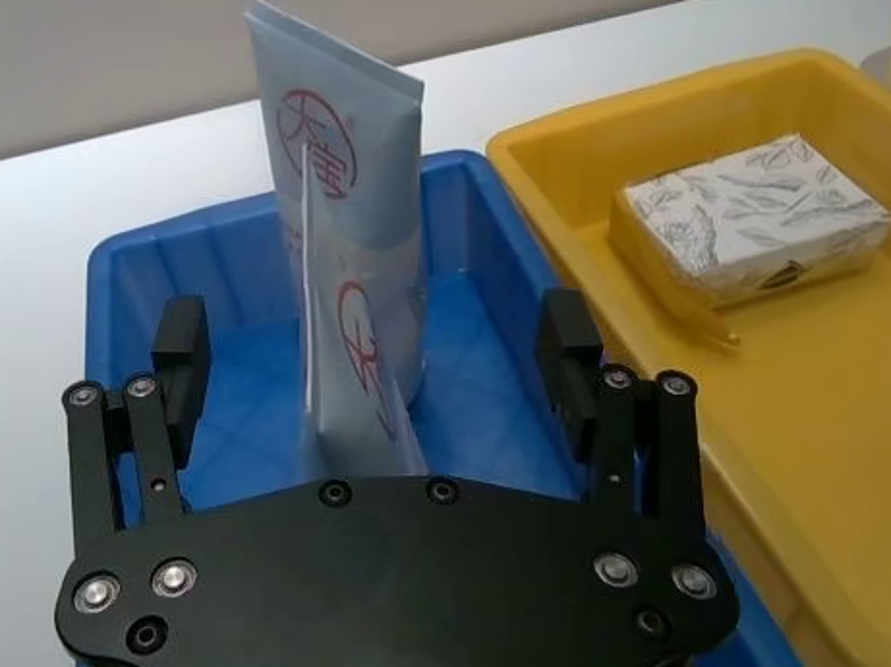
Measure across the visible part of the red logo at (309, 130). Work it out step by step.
True size ≈ 3.7 cm
Edge pixels: (290, 91), (343, 196)
Size in pixels = √((343 − 290)² + (196 − 91)²) = 118 px
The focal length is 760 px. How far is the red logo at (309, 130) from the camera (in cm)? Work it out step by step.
Distance = focal length × true size / size in pixels = 760 × 3.7 / 118 = 23.8 cm
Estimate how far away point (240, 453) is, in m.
0.326
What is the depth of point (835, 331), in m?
0.328
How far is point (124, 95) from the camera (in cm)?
49.5
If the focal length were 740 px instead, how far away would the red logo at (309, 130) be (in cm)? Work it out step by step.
Distance = focal length × true size / size in pixels = 740 × 3.7 / 118 = 23.2 cm
